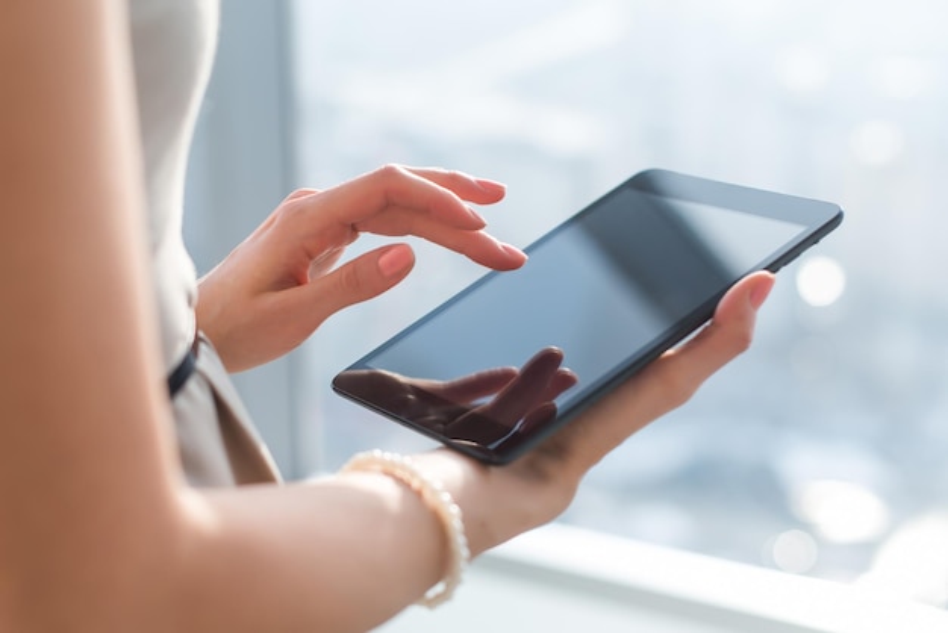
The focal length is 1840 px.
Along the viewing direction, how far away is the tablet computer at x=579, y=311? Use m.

0.810 m

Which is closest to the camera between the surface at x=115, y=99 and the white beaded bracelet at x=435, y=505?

The surface at x=115, y=99

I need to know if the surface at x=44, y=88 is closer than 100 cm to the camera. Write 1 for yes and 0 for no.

1

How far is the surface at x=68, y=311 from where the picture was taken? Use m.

0.507 m

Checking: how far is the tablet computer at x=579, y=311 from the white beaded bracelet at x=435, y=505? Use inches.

8.2 in

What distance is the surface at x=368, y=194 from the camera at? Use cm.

78.9 cm

